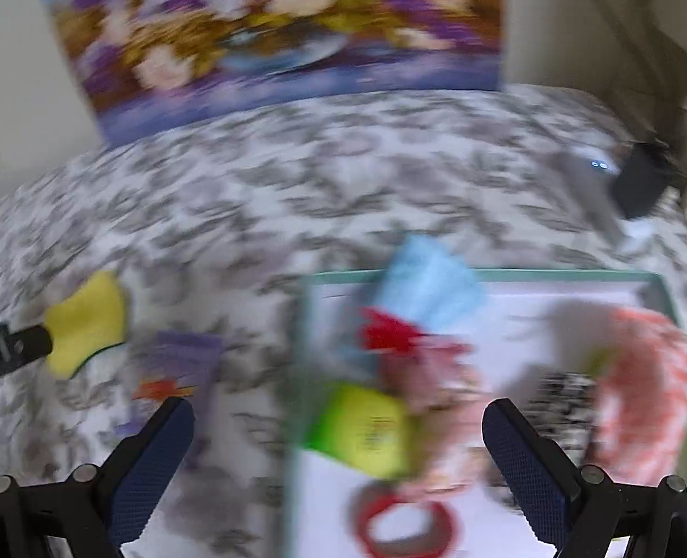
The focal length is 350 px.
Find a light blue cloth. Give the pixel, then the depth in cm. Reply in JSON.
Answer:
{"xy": [434, 284], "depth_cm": 19.8}

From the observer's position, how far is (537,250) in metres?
0.257

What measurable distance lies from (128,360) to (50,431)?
0.124 meters

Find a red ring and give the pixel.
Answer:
(406, 530)

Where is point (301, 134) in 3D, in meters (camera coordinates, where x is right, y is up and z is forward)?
(-0.046, 0.161, 0.363)

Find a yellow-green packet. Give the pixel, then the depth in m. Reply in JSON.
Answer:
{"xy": [363, 431], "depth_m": 0.178}

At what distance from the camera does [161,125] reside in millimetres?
420

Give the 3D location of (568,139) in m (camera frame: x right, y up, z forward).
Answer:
(0.263, 0.167, 0.323)

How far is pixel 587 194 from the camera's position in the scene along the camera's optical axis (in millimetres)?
269

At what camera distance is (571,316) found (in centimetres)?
22.1

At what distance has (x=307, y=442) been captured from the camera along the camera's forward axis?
17.9 centimetres

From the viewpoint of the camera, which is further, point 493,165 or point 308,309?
point 493,165

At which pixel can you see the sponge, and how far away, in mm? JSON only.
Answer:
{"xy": [89, 323], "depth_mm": 239}

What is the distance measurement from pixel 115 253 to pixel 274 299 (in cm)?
20.1

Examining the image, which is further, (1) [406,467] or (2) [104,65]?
(2) [104,65]

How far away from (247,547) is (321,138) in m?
0.375

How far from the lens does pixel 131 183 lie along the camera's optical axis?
375 mm

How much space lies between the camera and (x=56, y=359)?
226mm

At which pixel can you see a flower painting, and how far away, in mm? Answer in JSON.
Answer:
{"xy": [273, 7], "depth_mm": 307}

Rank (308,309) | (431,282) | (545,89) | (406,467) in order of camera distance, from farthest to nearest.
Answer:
(545,89), (308,309), (431,282), (406,467)

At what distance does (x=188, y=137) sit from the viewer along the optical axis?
1.322 ft

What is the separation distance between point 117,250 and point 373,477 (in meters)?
0.328
